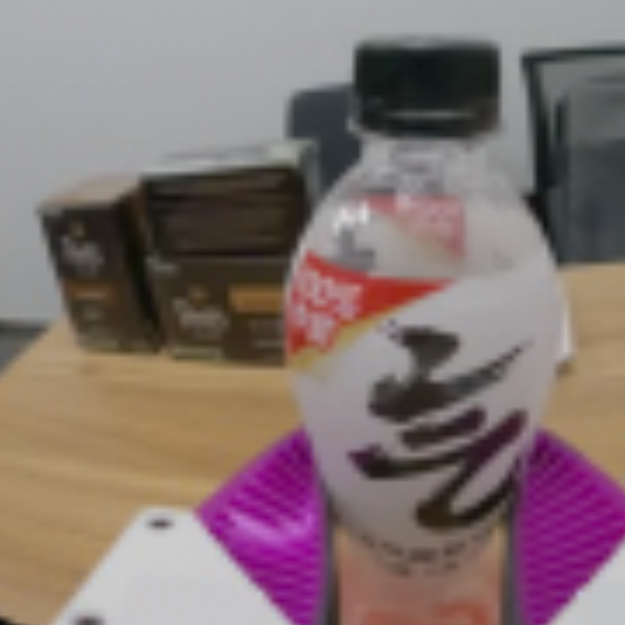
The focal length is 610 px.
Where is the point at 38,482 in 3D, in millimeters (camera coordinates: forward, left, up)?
(402, 205, -133)

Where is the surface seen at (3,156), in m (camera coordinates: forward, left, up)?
(1.911, 1.125, 0.486)

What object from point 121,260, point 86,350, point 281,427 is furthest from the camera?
point 86,350

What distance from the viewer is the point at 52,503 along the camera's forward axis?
14.94 inches

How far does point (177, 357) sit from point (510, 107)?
1.30m

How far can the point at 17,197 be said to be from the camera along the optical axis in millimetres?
1973

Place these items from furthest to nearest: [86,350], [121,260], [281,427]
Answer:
[86,350] → [121,260] → [281,427]

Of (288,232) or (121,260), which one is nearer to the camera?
(288,232)

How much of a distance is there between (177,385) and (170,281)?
0.09 metres

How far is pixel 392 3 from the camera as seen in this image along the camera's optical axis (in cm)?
143.4

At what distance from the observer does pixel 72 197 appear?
1.669 ft

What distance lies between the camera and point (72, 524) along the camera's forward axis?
0.36 meters

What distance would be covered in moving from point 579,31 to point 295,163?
1.32 meters

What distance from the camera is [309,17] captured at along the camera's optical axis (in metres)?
1.50

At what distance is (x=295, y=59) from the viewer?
155.8cm

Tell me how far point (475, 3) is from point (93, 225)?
1296 mm

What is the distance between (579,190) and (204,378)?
0.84 m

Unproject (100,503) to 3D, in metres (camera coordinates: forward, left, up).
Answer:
(0.378, 0.145, -0.133)

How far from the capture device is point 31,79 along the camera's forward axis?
1759mm

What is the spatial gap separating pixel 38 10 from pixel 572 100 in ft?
5.38

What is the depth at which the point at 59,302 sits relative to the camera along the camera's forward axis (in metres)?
2.13

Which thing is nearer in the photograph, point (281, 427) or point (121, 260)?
point (281, 427)
